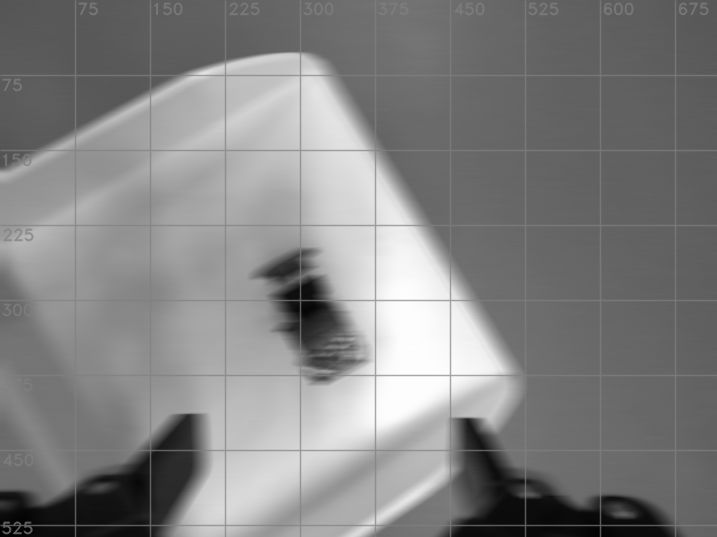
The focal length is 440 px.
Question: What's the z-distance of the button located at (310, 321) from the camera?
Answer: Depth: 26.7cm.

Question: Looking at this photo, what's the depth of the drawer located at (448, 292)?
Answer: 29.8cm.

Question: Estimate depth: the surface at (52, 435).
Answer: About 27.6cm from the camera.

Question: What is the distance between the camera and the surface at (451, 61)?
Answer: 36.7cm, roughly.

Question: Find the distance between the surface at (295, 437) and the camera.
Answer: 28.5cm from the camera.

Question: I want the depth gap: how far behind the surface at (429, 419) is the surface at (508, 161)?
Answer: Around 7.8cm deeper.

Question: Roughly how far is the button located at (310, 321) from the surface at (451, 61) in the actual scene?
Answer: 25.7cm or so.

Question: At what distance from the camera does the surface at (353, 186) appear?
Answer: Approximately 29.9cm.

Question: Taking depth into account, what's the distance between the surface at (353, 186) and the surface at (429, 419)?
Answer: Roughly 16.6cm in a straight line.

